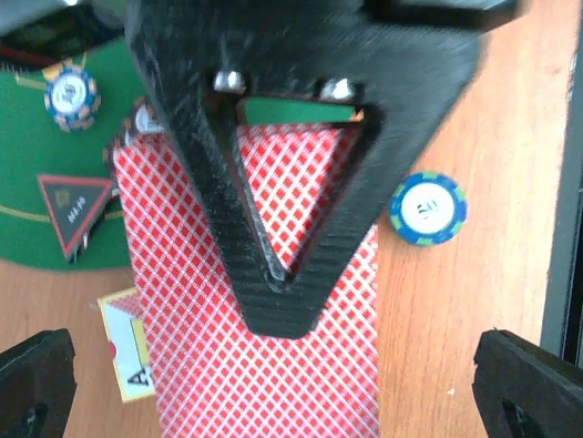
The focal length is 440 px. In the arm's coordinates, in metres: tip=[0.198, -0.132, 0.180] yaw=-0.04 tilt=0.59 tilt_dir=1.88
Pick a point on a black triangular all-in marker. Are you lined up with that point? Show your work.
Black triangular all-in marker: pixel (74, 200)
Going straight down, the gripper lands at: (288, 345)
Offset right in the picture ≈ -0.176 m
Offset up in the picture ≈ 0.059 m
Picture right, in the arm's axes = (cos(yaw), sin(yaw)) = (cos(-0.04), sin(-0.04)) = (0.999, -0.040)
Picture up, in the arm's axes = (-sin(yaw), cos(yaw)) = (0.040, 0.999)
Move = offset right * picture right + offset up * picture up = -0.176 * (0.999, -0.040) + 0.059 * (0.040, 0.999) = (-0.173, 0.066) m
New position = tip + move = (0.198, -0.132) + (-0.173, 0.066) = (0.025, -0.066) m
Length of the move = sqrt((-0.173)^2 + 0.066^2) = 0.185 m
Lined up (within 0.02 m)? 0.185 >= 0.02, so no
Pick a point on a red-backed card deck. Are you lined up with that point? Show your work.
Red-backed card deck: pixel (233, 388)
Going straight down, the gripper lands at: (288, 345)
Offset right in the picture ≈ -0.019 m
Offset up in the picture ≈ -0.016 m
Picture right, in the arm's axes = (cos(yaw), sin(yaw)) = (cos(-0.04), sin(-0.04)) = (0.999, -0.040)
Picture up, in the arm's axes = (-sin(yaw), cos(yaw)) = (0.040, 0.999)
Move = offset right * picture right + offset up * picture up = -0.019 * (0.999, -0.040) + (-0.016) * (0.040, 0.999) = (-0.020, -0.015) m
New position = tip + move = (0.198, -0.132) + (-0.020, -0.015) = (0.178, -0.147) m
Length of the move = sqrt((-0.020)^2 + (-0.015)^2) = 0.025 m
Lined up (within 0.02 m)? 0.025 >= 0.02, so no
